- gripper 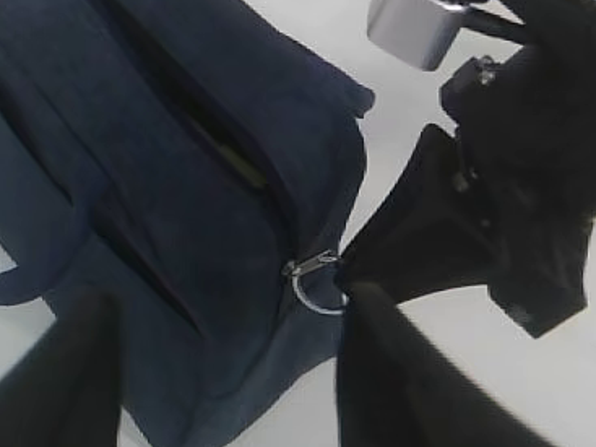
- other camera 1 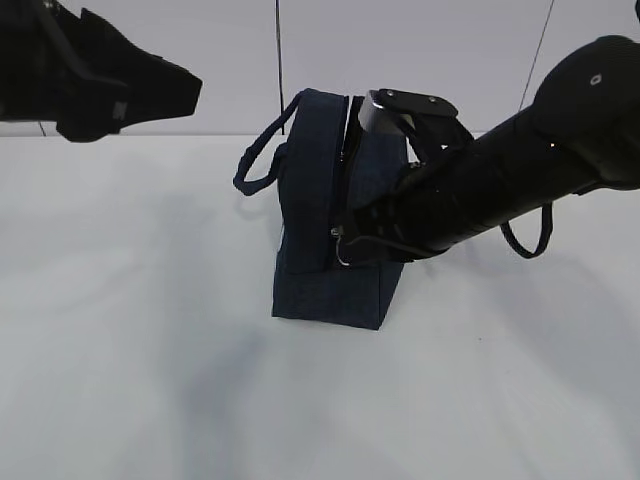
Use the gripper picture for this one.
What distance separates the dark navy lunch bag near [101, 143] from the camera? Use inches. 11.5 inches.
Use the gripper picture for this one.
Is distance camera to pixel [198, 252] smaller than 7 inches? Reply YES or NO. NO.
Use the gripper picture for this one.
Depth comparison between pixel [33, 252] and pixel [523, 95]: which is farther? Pixel [33, 252].
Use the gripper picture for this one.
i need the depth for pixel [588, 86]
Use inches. 10.6 inches.
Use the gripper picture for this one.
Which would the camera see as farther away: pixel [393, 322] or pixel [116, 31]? Pixel [116, 31].
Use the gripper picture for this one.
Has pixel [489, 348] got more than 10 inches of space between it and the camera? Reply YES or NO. YES.
